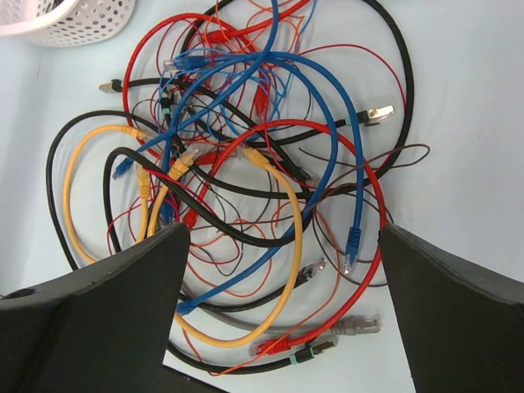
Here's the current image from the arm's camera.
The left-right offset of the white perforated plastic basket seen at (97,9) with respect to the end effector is 8.1 inches to the left.
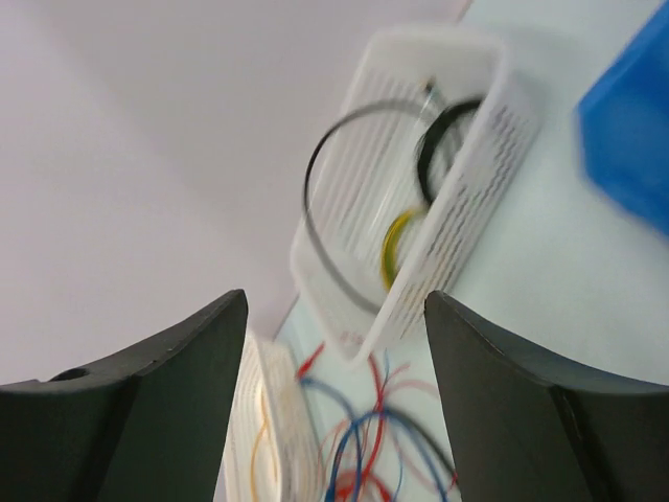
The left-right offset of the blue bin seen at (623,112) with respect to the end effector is 6.8 inches to the right.
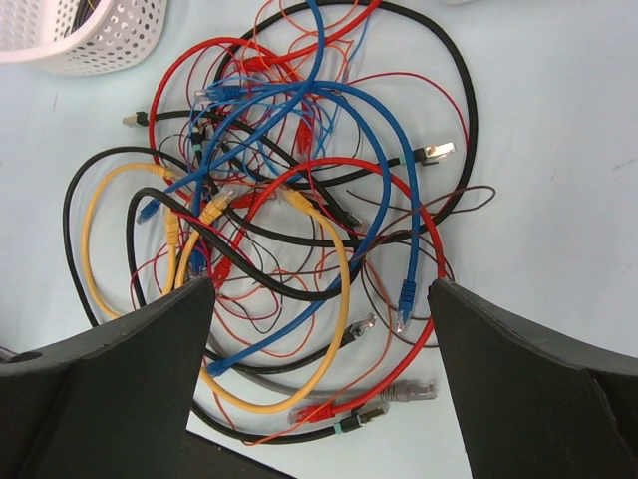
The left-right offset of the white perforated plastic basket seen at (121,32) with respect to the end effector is 7.7 inches to the left.
